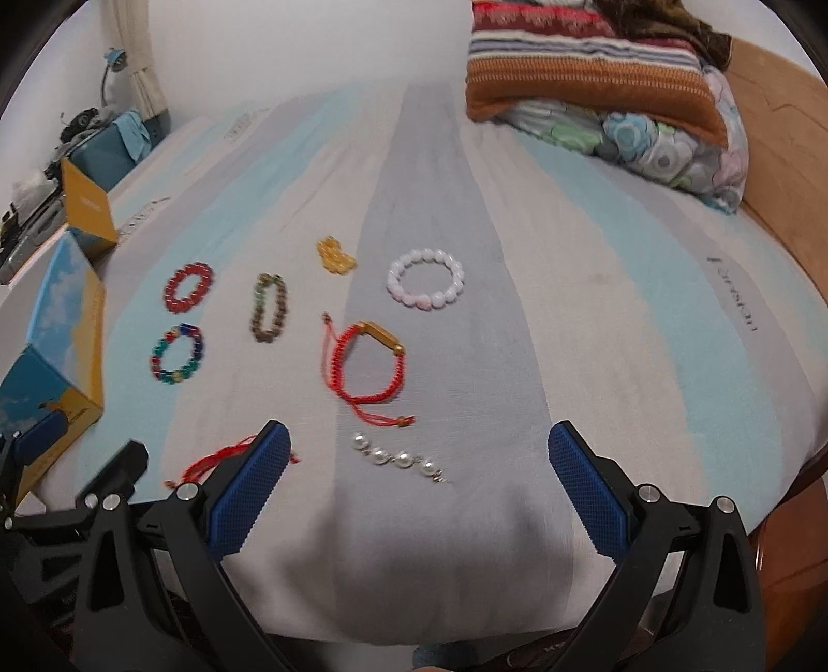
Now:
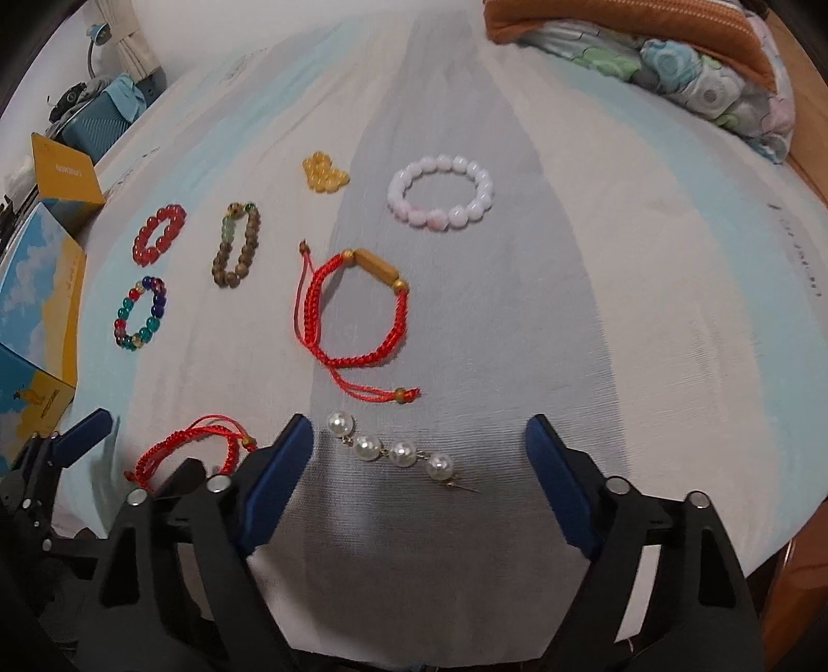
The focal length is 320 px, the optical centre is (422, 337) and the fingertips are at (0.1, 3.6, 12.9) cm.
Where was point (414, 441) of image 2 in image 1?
[411, 451]
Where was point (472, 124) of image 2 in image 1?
[450, 215]
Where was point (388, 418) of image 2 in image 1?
[392, 436]
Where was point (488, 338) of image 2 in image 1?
[460, 385]
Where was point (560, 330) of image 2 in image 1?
[511, 380]
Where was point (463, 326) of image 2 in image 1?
[443, 377]
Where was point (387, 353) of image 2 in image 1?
[391, 394]
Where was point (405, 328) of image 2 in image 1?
[403, 378]
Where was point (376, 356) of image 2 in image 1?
[384, 396]
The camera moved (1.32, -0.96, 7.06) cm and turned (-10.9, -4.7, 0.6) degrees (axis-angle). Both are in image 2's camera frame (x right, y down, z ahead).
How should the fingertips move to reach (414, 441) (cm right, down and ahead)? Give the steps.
Same point in image 1: (411, 451)
Lens distortion: small
Corrected for the turn = (411, 451) rotated by (10.9, 4.7, -0.6) degrees = (438, 386)
Disparity in y = 386 - 441 = -55 px
Pixels from centre = 386 - 337 = 49 px
Depth = (focal length * move down - pixels from centre * move ahead) / disparity = (320 * (-0.96) - 49 * 7.06) / (-55) = (-307.2 - 345.94) / (-55) = -653.14 / (-55) = 11.9 cm
Right of the camera = (x - centre x) * depth / focal length = (414 - 422) * 11.9 / 320 = -0.3 cm
Down from the camera = (y - centre y) * depth / focal length = (441 - 337) * 11.9 / 320 = 3.9 cm
Offset = (right, down, depth) - fingertips = (-0.3, 3.9, 11.9) - (0.1, 3.6, 12.9) = (-0.4, 0.3, -1.0) cm
Would closing now pinch that exact spot? yes
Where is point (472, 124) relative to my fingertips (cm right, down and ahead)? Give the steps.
Same point in image 1: (450, 215)
Lens distortion: too large to triangulate
Depth: about 24.4 cm
Right of the camera: about 4.7 cm
Down from the camera: about -19.6 cm
Offset = (right, down, depth) - fingertips = (4.7, -19.6, 24.4) - (0.1, 3.6, 12.9) = (4.6, -23.2, 11.5) cm
Would closing now pinch that exact spot? no
